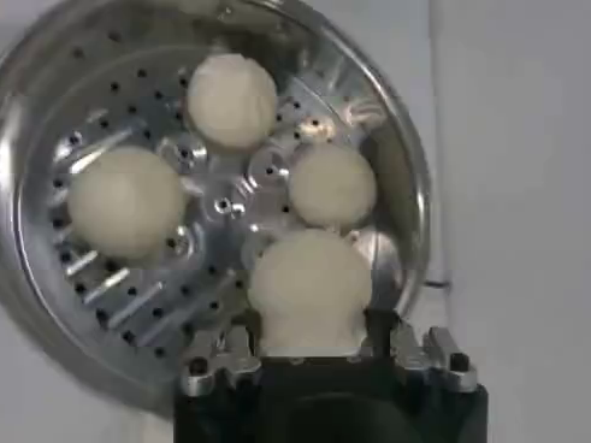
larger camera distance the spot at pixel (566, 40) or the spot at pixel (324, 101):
the spot at pixel (566, 40)
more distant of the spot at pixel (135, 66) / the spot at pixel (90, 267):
the spot at pixel (135, 66)
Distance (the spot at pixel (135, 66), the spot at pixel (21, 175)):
12 cm
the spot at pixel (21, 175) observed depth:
26 cm
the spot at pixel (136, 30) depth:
29 cm
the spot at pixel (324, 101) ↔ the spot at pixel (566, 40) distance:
32 cm
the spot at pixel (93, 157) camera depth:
29 cm
